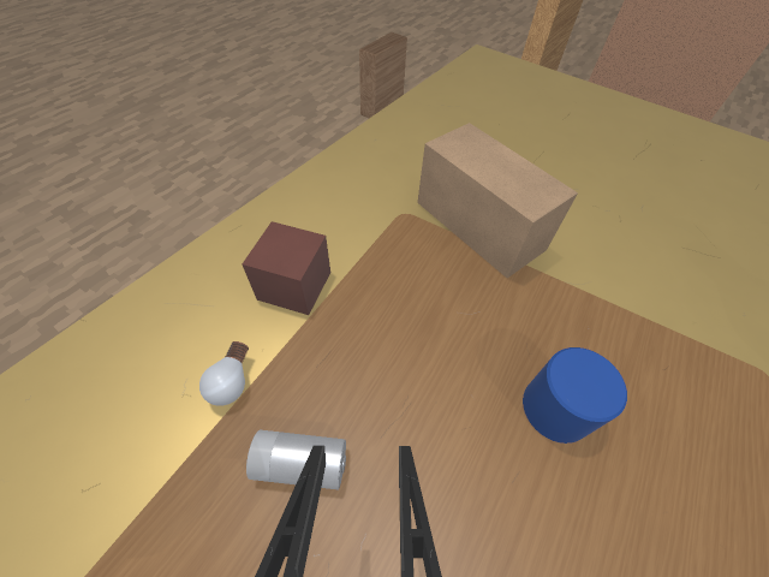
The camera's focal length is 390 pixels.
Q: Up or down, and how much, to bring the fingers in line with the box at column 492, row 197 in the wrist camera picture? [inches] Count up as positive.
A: 2.2
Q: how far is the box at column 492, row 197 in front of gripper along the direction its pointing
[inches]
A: 7.5
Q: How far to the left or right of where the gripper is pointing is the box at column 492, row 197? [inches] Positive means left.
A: -3.2
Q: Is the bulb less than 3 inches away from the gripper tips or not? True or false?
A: false
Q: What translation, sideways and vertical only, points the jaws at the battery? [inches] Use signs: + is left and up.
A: (1.7, -2.5)
